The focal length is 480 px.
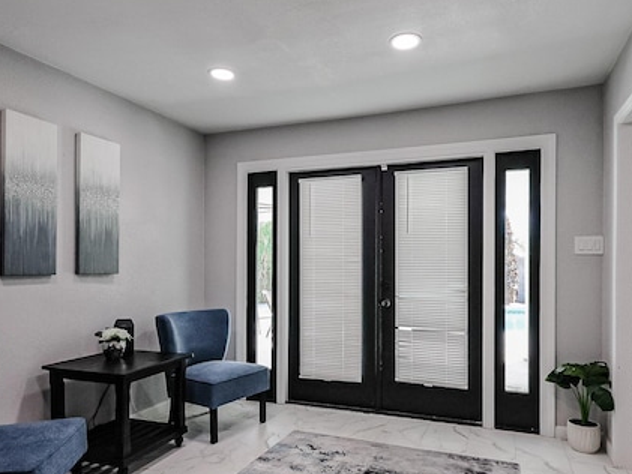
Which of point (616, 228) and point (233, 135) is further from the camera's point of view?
point (233, 135)

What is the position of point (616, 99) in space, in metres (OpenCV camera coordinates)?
(1.85, -0.84, 2.94)

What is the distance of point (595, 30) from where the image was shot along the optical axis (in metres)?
2.59

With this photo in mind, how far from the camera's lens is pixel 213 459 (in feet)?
9.83

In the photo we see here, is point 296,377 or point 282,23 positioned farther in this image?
point 296,377

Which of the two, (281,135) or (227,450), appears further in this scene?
(281,135)

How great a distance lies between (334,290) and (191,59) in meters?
2.14

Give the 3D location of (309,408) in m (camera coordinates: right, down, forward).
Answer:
(-0.05, 1.51, 4.12)

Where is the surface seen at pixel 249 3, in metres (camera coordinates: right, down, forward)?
(-0.32, -1.12, 2.39)

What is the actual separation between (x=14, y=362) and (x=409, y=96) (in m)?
3.15

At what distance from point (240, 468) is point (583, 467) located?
6.92 ft

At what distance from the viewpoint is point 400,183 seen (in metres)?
3.96

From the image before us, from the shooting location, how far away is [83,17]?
253cm

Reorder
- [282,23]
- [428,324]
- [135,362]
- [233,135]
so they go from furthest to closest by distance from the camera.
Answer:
[233,135] > [428,324] > [135,362] > [282,23]

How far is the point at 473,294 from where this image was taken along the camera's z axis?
144 inches

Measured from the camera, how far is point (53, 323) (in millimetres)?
3081

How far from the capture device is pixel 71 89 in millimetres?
3299

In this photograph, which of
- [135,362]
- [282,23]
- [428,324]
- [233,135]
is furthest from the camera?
[233,135]

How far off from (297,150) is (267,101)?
656 mm

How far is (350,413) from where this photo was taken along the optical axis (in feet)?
13.0

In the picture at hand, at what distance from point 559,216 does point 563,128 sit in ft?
2.09

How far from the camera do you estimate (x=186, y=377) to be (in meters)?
3.39

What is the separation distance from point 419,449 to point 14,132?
3.20 meters
